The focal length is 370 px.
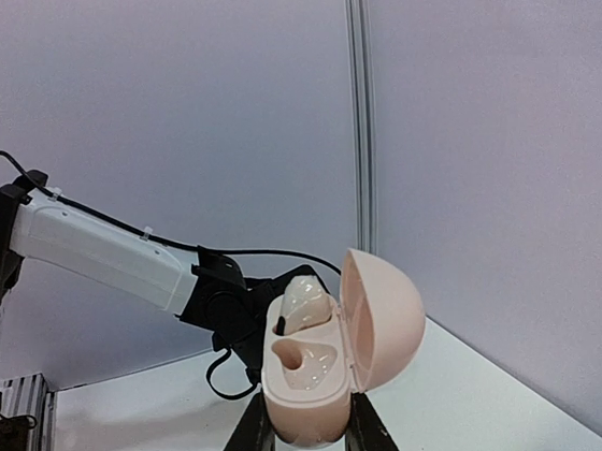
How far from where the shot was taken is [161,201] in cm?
58.3

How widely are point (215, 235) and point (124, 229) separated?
0.981 feet

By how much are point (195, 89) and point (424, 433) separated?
0.62 meters

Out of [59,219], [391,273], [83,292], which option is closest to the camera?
[391,273]

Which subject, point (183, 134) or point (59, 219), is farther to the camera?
point (183, 134)

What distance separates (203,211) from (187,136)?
0.13 meters

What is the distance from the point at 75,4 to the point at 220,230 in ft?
1.52

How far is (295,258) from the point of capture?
0.74 metres

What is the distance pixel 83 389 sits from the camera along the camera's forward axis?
1.734 ft

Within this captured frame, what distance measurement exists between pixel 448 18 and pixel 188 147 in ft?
1.51

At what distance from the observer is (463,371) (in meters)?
0.52

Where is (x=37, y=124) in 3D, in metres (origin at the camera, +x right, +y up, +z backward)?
(-0.408, 0.155, -0.450)

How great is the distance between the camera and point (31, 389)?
20.07 inches

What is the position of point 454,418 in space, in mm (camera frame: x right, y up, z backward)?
(215, -274, -439)

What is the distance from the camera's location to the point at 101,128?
50.2cm

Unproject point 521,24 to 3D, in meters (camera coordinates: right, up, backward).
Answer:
(0.279, 0.254, -0.356)

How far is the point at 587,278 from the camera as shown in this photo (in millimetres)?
360

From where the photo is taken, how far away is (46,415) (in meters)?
0.47

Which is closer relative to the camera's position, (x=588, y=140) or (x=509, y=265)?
(x=588, y=140)

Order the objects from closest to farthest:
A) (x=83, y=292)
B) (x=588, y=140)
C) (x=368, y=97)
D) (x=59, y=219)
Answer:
(x=59, y=219) → (x=588, y=140) → (x=83, y=292) → (x=368, y=97)

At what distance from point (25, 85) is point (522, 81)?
0.71 metres

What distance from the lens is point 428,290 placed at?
657mm

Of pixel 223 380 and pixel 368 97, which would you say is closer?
pixel 223 380
